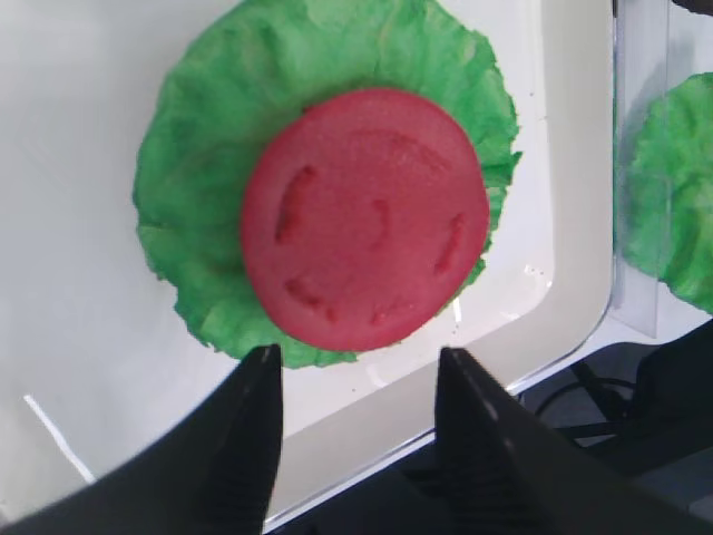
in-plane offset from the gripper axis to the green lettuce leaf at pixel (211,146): left by 3.9 cm / up by 4.2 cm
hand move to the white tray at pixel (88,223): left by 7.7 cm / up by 1.8 cm / forward by 4.6 cm
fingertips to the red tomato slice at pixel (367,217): 5.0 cm
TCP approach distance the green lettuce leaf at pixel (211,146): 4.0 cm
